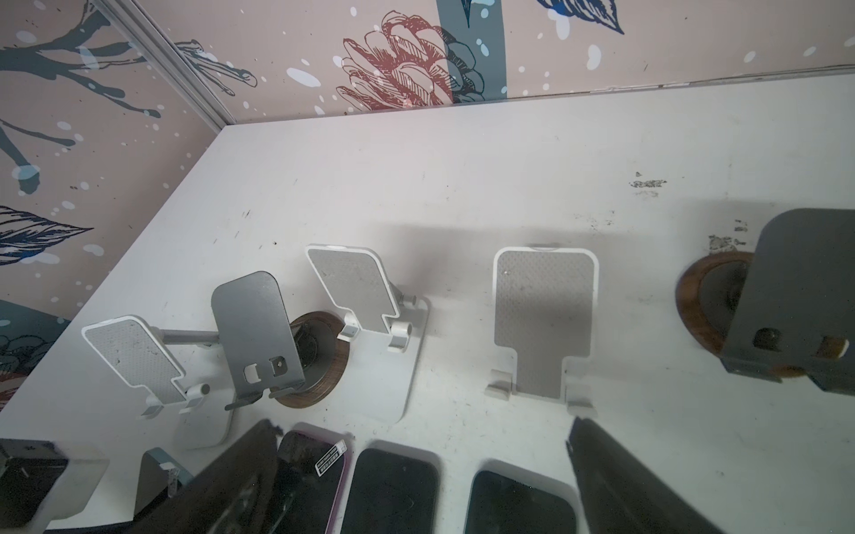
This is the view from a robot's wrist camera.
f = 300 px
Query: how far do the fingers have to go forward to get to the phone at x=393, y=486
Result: The phone at x=393, y=486 lies ahead of the gripper tips, along the gripper axis, by 7 centimetres.
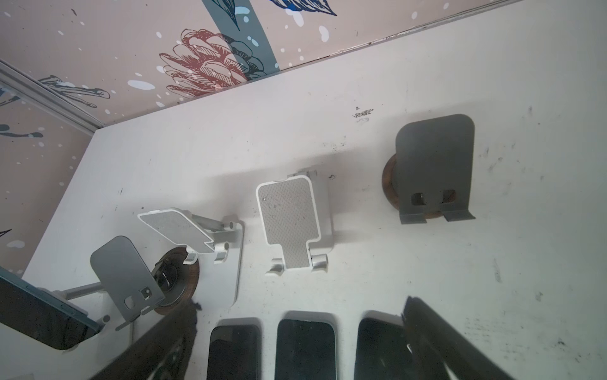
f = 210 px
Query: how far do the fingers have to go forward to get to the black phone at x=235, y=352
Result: The black phone at x=235, y=352 lies ahead of the gripper tips, along the gripper axis, by 9 centimetres.
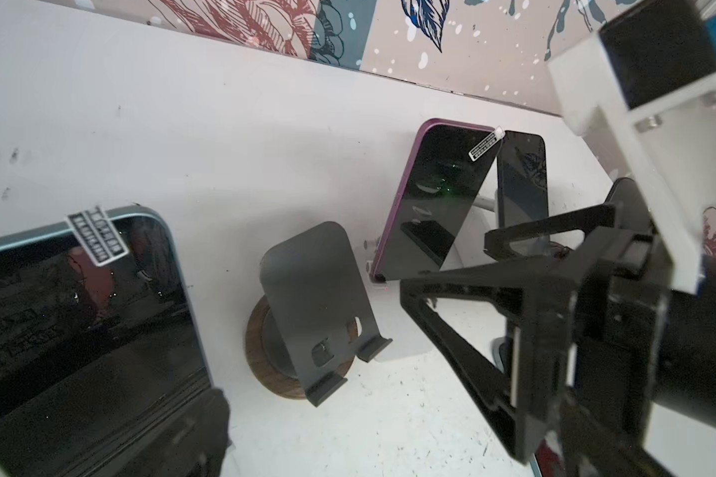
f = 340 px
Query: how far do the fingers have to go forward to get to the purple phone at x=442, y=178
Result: The purple phone at x=442, y=178 lies ahead of the gripper tips, along the gripper axis, by 18 centimetres.
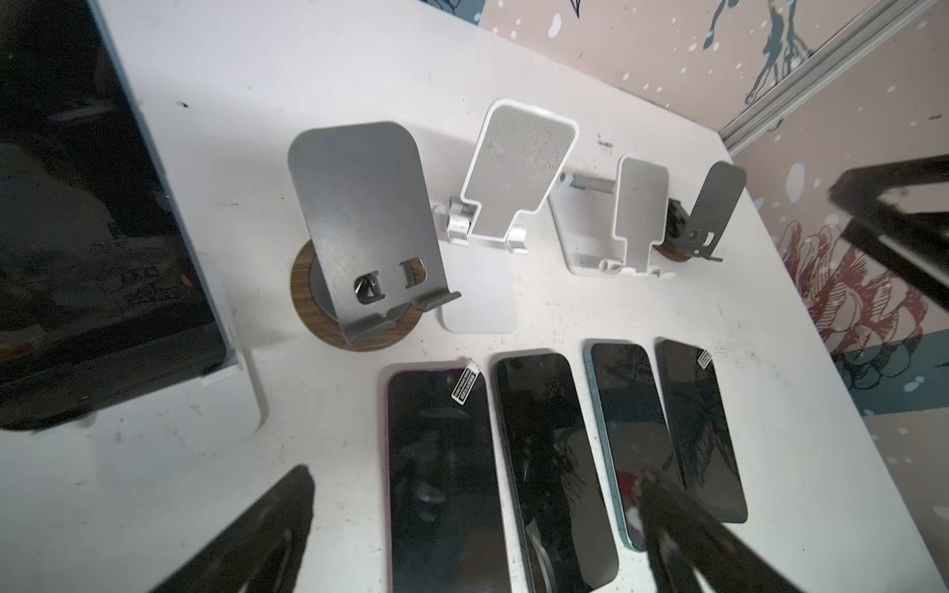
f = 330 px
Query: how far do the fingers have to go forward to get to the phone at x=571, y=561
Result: The phone at x=571, y=561 lies ahead of the gripper tips, along the gripper axis, by 6 centimetres.
